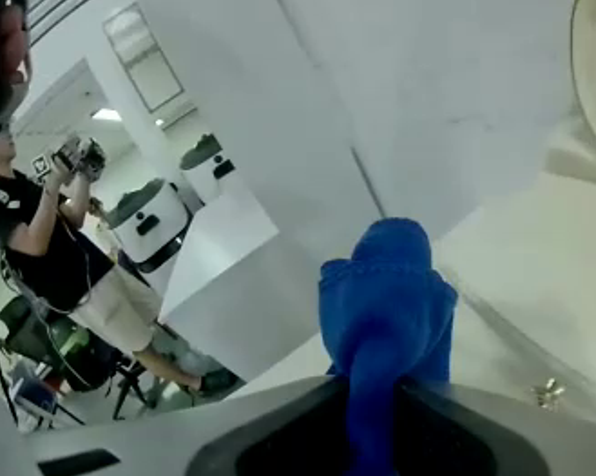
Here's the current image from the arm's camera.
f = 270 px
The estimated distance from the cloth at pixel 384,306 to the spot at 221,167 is 79 in.
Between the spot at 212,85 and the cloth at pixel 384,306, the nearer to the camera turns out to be the cloth at pixel 384,306.
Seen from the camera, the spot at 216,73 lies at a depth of 20 in.
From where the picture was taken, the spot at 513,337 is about 4 in away.
